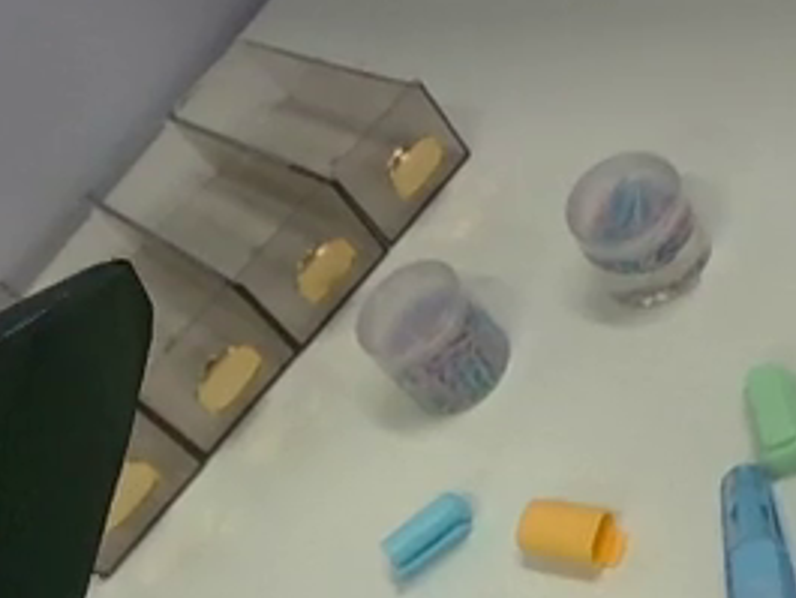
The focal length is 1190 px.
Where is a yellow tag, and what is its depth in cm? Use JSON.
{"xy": [229, 374], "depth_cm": 65.1}
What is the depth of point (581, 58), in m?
0.753
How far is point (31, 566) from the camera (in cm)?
11.3
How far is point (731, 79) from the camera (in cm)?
66.8
